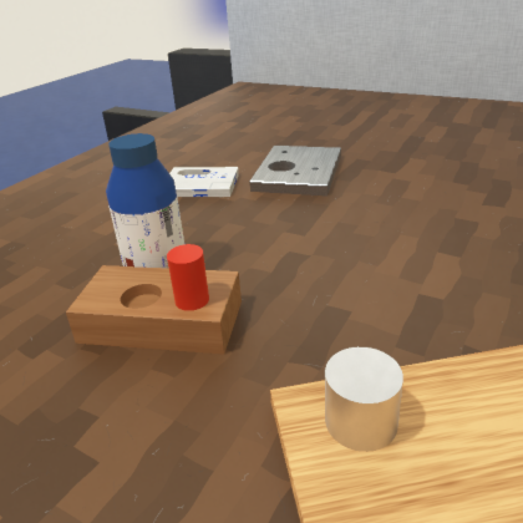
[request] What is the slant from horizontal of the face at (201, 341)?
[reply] About 90°.
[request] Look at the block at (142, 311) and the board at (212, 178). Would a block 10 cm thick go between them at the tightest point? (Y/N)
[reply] Y.
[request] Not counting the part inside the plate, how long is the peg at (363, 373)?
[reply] About 3 cm.
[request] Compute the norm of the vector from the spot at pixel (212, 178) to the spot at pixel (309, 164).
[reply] About 10 cm.
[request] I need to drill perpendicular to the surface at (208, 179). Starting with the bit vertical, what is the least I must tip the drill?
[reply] About 6°.
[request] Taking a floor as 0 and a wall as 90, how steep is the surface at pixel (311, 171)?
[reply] About 1°.
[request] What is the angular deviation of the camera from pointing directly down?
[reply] About 57°.
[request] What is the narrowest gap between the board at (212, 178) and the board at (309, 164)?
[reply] About 2 cm.
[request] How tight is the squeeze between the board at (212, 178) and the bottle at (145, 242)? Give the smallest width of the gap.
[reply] About 11 cm.
